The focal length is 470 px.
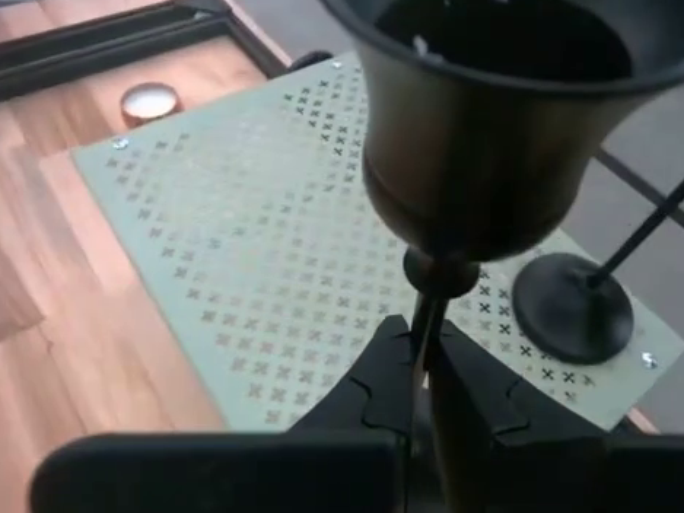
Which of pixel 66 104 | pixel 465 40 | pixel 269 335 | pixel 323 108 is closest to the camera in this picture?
pixel 465 40

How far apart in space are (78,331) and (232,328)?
22.3cm

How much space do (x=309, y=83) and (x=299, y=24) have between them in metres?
2.02

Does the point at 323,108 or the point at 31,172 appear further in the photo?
the point at 31,172

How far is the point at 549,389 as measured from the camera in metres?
0.24

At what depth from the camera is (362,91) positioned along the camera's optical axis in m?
0.36

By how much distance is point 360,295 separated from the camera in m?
0.26

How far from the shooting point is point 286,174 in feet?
1.00

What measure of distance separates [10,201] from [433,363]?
0.51 meters

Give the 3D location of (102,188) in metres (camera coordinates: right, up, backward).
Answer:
(-0.142, 0.040, -0.292)

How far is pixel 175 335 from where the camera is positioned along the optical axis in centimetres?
24.4

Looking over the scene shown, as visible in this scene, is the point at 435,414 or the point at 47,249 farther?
the point at 47,249

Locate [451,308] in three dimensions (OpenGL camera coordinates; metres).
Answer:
(0.061, -0.029, -0.262)

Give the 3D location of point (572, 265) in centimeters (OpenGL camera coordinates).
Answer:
(13.3, -0.5, -26.4)

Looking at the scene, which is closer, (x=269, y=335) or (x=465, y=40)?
(x=465, y=40)

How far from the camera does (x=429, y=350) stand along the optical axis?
90mm

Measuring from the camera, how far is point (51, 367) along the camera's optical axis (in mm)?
382

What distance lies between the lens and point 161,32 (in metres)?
0.61

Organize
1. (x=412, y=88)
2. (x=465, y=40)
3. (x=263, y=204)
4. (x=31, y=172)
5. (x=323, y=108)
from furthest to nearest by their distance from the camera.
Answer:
(x=31, y=172) → (x=323, y=108) → (x=263, y=204) → (x=465, y=40) → (x=412, y=88)

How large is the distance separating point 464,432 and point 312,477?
0.139ft

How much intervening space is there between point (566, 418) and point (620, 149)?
219.5cm

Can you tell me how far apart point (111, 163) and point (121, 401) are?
0.18 meters

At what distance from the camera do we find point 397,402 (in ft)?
0.22
